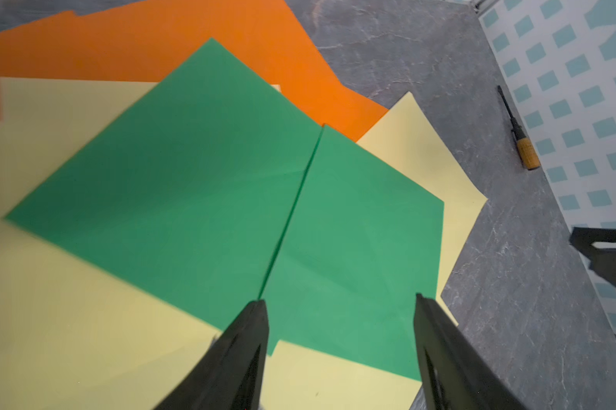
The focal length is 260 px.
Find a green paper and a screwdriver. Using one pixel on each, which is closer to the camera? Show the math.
Green paper: pixel (357, 259), depth: about 26.4 cm
Screwdriver: pixel (525, 149), depth: about 46.6 cm
Depths: 26.4 < 46.6
Closer to the camera: green paper
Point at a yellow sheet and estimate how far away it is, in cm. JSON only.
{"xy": [404, 140], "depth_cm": 34.2}
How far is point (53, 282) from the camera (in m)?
0.160
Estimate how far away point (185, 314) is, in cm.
18.7
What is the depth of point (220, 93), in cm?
24.0
